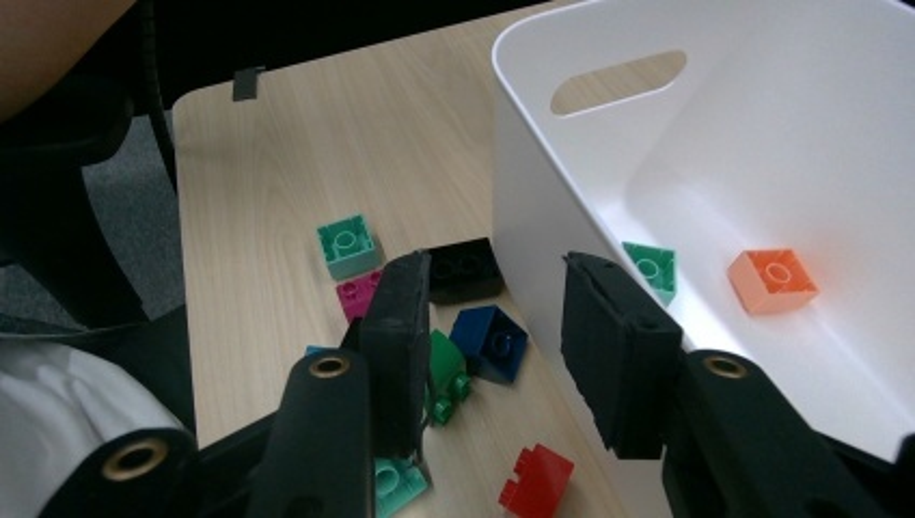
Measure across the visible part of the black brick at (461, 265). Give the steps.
Real span ≈ 3.4 cm
Endpoints: (457, 245), (468, 298)
Span in pixels = sqrt((468 - 457)^2 + (298 - 245)^2) = 54 px
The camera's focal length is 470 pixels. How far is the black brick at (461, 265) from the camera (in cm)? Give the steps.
Depth = focal length * real span / span in pixels = 470 * 3.4 / 54 = 29.6 cm
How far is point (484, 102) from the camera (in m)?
0.407
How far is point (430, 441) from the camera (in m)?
0.248
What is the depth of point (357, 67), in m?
0.442
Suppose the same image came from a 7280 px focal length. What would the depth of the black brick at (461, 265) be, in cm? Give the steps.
Depth = focal length * real span / span in pixels = 7280 * 3.4 / 54 = 458.4 cm
